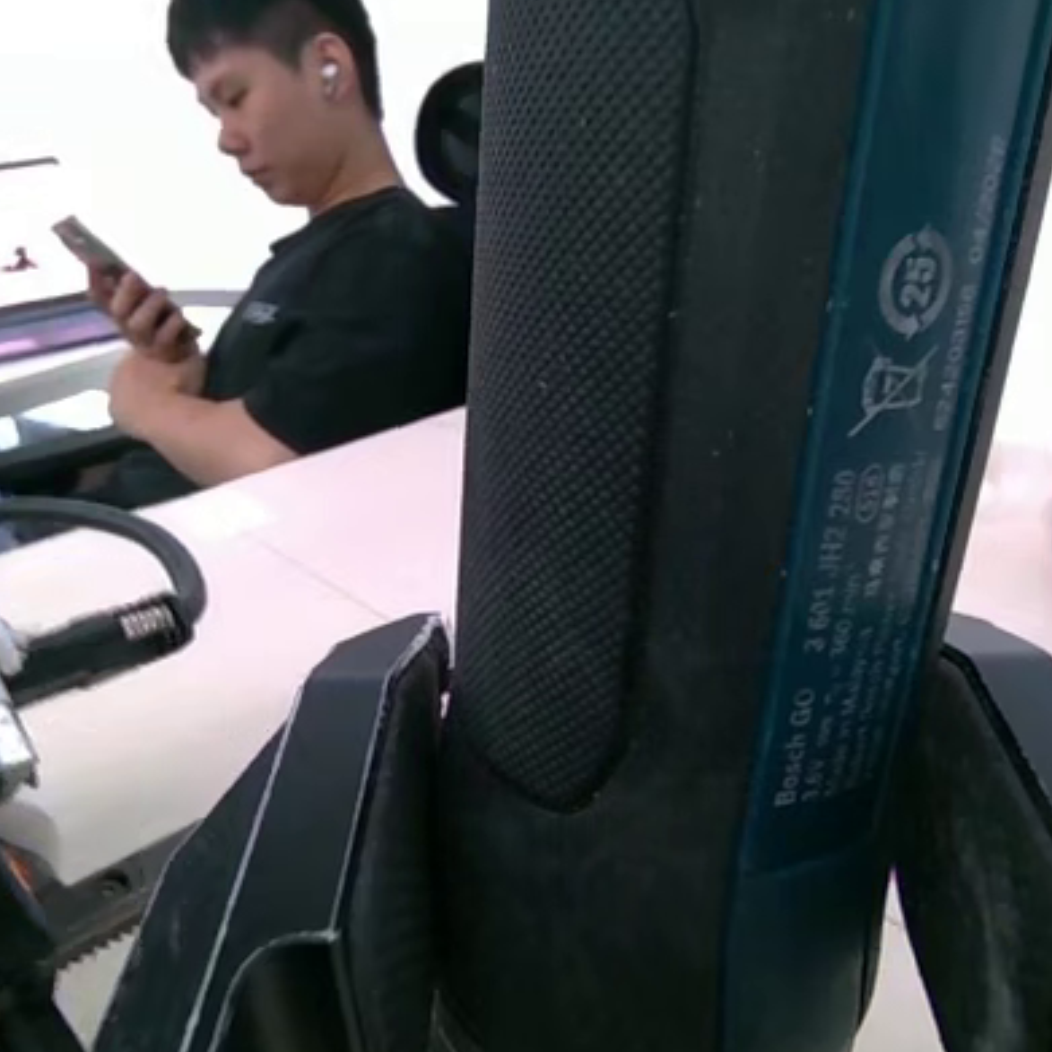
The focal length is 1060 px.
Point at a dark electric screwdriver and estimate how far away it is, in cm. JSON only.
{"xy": [765, 170], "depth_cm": 5.7}
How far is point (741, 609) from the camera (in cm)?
6.5
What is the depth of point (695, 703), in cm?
6.7
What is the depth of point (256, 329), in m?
0.931
